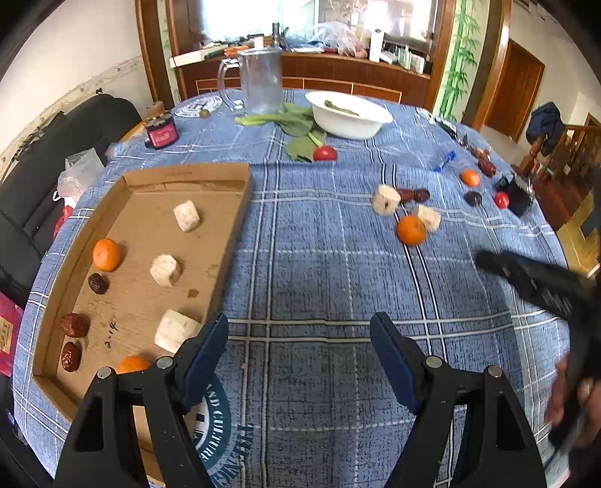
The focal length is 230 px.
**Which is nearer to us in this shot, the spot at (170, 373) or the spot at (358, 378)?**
the spot at (170, 373)

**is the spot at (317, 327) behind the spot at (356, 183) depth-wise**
no

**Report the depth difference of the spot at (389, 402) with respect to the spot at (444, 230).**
-0.100 m

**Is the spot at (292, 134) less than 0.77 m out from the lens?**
yes

